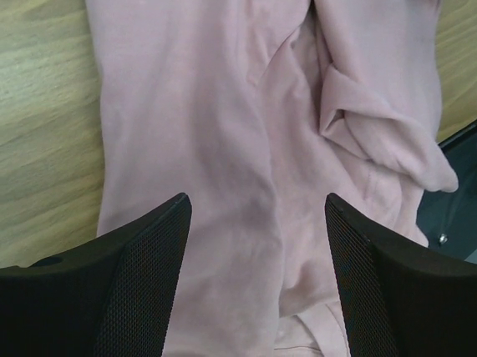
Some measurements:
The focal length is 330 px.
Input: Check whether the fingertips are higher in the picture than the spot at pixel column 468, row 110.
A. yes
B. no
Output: B
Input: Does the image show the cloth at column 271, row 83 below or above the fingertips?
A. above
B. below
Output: A
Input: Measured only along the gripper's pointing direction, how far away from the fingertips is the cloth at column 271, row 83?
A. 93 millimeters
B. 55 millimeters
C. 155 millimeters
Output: A
